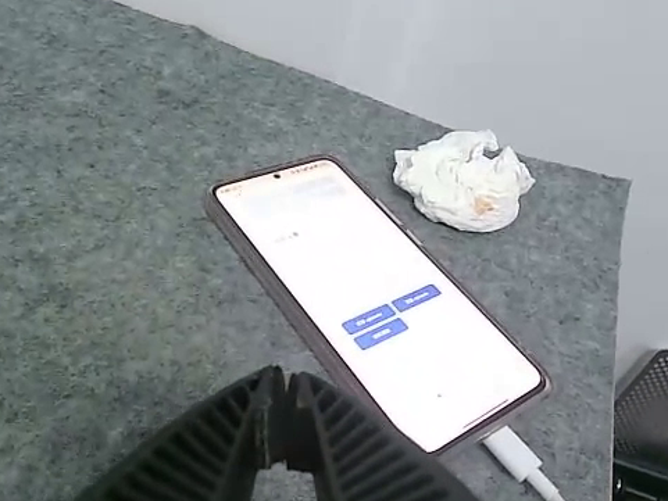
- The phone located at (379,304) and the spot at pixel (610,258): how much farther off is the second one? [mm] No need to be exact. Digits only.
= 61
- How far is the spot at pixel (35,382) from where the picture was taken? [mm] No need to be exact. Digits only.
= 209
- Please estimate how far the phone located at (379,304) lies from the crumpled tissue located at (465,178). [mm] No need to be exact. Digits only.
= 101
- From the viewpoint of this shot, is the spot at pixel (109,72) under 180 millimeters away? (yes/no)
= no
